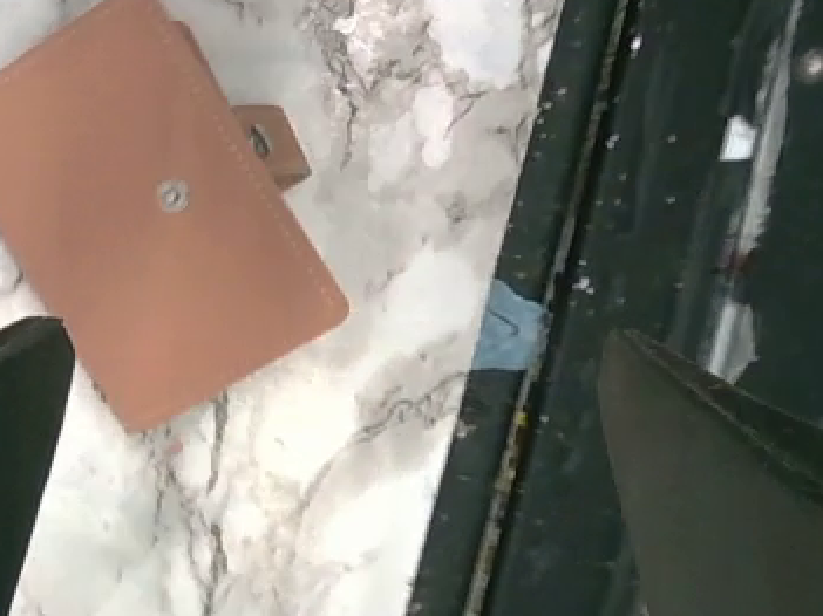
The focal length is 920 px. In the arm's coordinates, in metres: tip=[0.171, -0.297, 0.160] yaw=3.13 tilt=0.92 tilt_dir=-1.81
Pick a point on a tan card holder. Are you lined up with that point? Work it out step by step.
Tan card holder: pixel (106, 155)
Where the gripper would land, going straight down: (233, 314)
Error right in the picture ≈ -0.033 m
Error up in the picture ≈ 0.042 m
Picture right, in the arm's axes = (cos(yaw), sin(yaw)) = (cos(3.13), sin(3.13)) = (-1.000, 0.012)
Picture up, in the arm's axes = (-sin(yaw), cos(yaw)) = (-0.012, -1.000)
Move = error right · picture right + error up · picture up = -0.033 · (-1.000, 0.012) + 0.042 · (-0.012, -1.000) = (0.032, -0.042) m
Goal = tip + move = (0.171, -0.297) + (0.032, -0.042) = (0.203, -0.339) m
Length of the move = √(0.032² + (-0.042)²) = 0.053 m
Lined up (within 0.02 m)? 0.053 ≥ 0.02, so no
